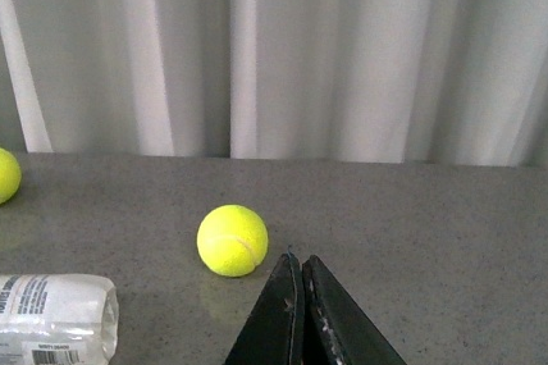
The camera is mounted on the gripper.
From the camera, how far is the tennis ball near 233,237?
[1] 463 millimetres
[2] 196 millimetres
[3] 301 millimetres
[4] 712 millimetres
[1]
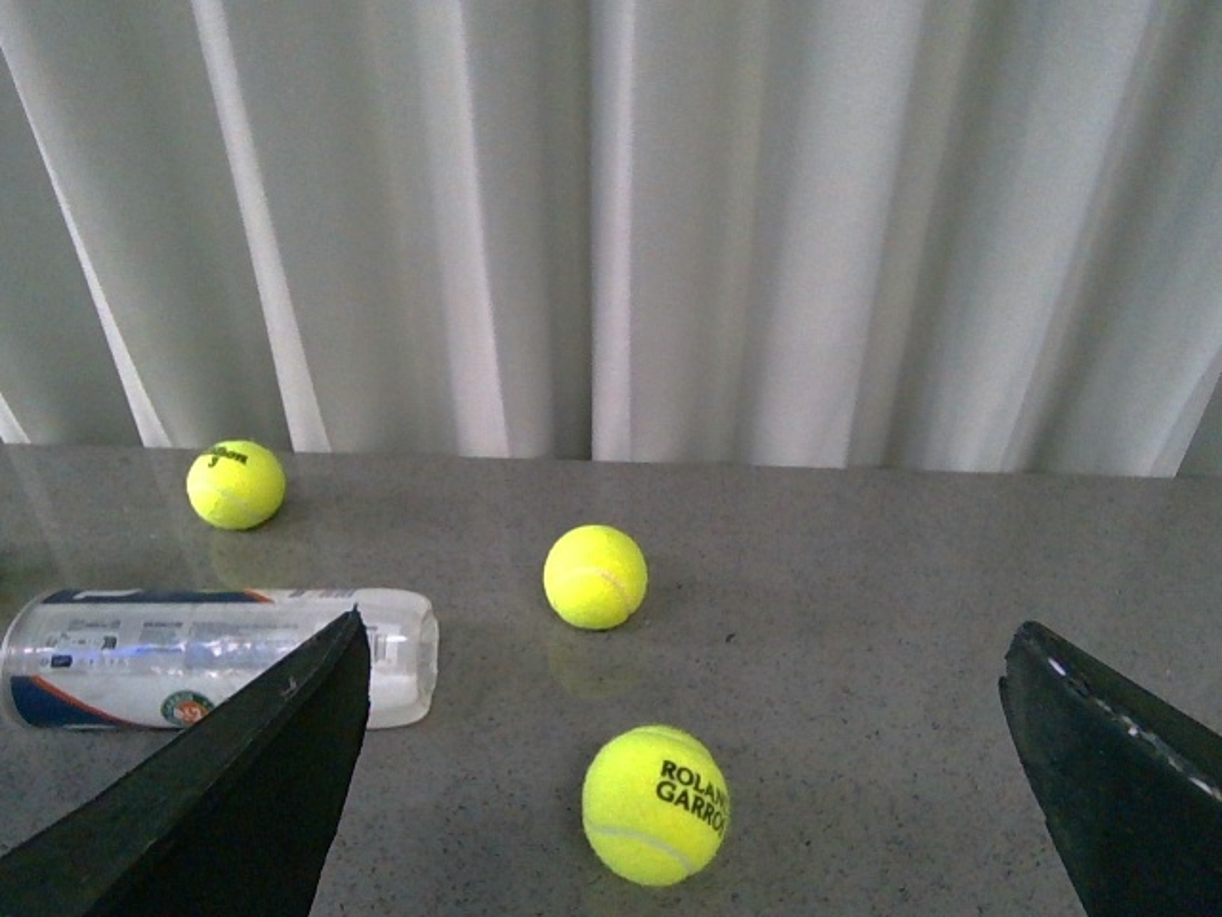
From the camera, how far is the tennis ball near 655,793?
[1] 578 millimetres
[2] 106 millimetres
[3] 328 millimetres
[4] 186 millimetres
[3]
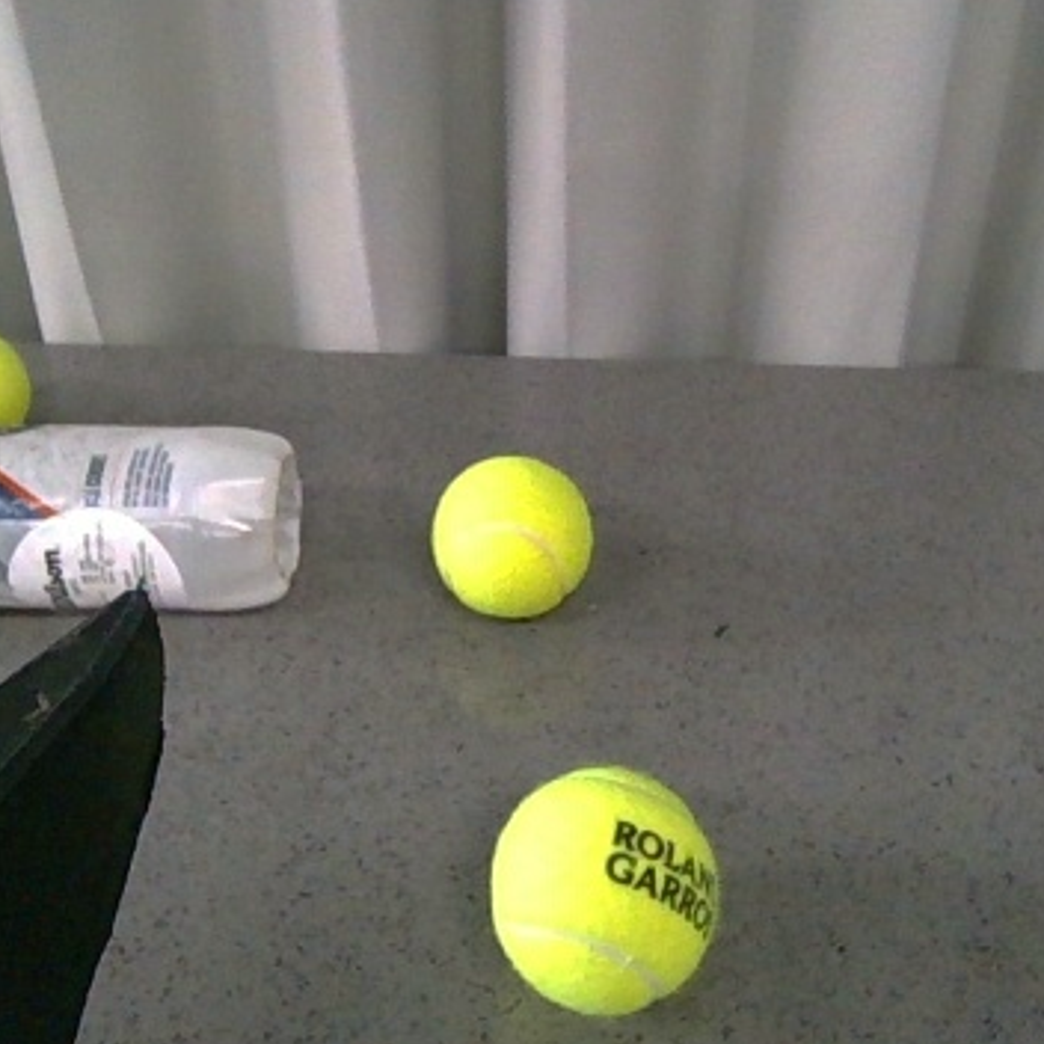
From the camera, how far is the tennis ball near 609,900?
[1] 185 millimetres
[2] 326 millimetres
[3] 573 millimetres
[2]
